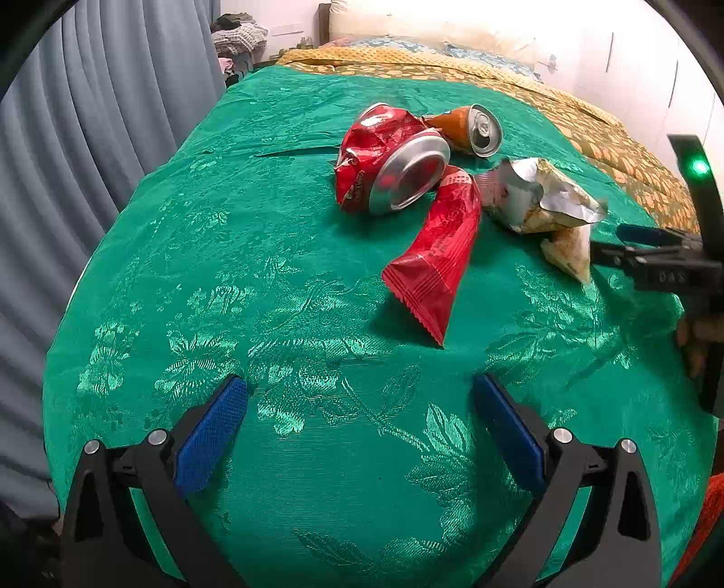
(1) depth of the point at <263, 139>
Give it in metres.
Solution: approximately 0.261 metres
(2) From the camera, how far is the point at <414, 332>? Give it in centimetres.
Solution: approximately 12.7 centimetres
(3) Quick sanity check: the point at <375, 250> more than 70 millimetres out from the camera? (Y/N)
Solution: Y
